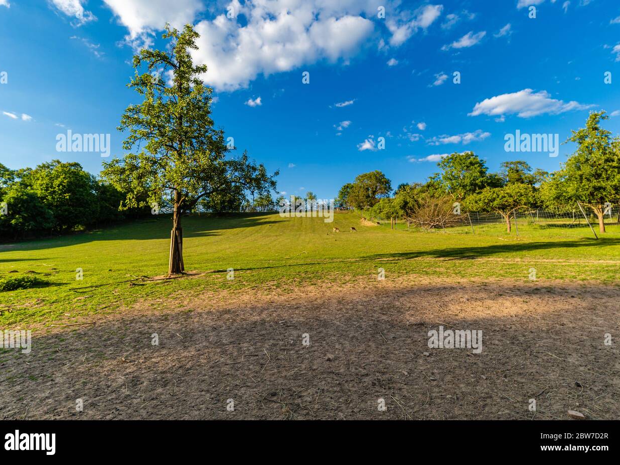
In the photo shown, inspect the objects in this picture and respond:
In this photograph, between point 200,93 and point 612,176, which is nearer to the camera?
point 200,93

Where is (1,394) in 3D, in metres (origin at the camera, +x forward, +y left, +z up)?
(4.34, 5.24, -2.75)

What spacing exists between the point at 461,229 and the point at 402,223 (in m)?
25.1

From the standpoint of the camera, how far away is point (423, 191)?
7460cm

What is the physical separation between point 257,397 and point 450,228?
59387mm

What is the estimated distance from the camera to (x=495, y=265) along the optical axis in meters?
15.8

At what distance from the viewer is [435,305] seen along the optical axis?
9.07m

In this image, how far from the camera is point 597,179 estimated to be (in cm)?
2930

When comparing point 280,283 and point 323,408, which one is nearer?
point 323,408

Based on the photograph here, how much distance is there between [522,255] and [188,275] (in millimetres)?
23351

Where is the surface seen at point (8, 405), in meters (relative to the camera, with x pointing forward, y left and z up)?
(4.03, 4.74, -2.73)

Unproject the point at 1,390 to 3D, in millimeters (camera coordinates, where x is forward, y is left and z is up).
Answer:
(4450, 5363, -2756)

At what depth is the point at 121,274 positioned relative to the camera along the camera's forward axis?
16.3 metres

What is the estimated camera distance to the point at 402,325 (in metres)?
7.31

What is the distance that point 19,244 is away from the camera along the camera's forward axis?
146 feet

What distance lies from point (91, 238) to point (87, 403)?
62.0m

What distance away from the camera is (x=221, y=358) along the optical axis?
560 centimetres

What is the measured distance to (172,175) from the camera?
44.2 ft

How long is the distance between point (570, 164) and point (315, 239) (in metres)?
33.6

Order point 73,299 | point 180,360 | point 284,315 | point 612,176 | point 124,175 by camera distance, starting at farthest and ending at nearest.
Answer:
point 612,176 > point 124,175 > point 73,299 > point 284,315 > point 180,360

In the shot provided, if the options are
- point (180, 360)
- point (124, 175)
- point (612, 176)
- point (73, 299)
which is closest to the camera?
point (180, 360)

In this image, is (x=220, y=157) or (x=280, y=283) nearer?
(x=280, y=283)

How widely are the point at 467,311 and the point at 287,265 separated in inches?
499
